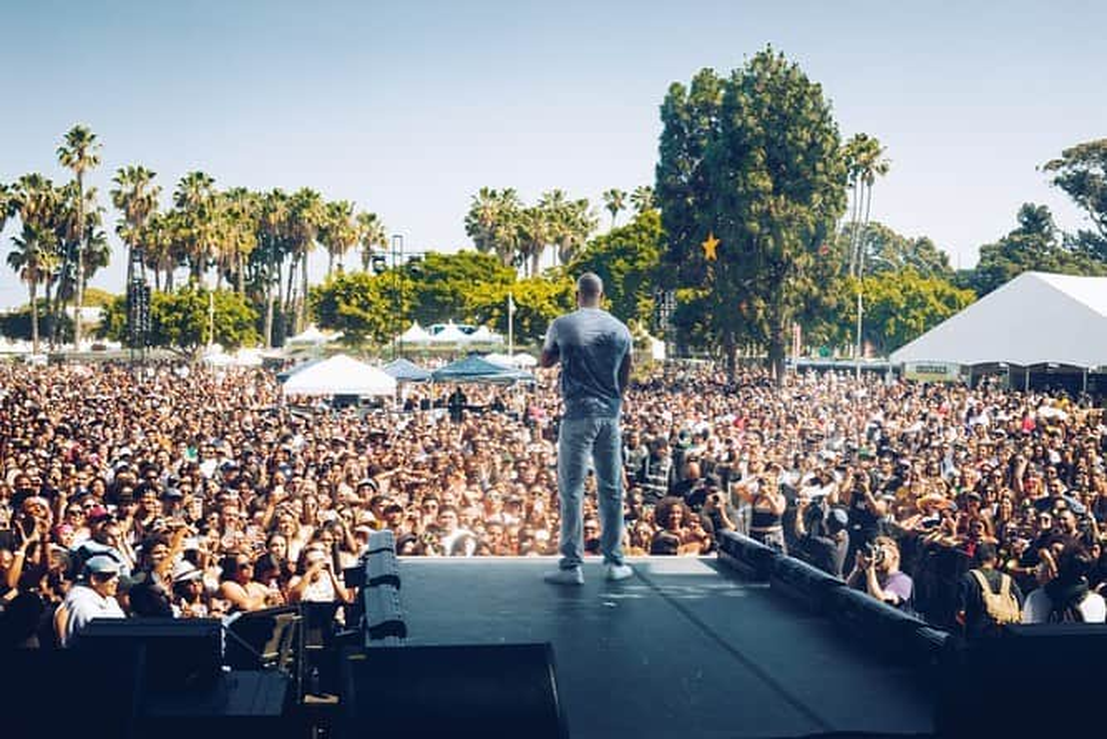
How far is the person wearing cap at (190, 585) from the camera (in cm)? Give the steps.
Opposite edges: (183, 560), (191, 617)
True size ≈ 38.3 cm
Size in pixels = √((191 − 183)² + (617 − 560)²) = 58 px
Focal length ≈ 1080 px
Depth = focal length × true size / size in pixels = 1080 × 38.3 / 58 = 713.2 cm
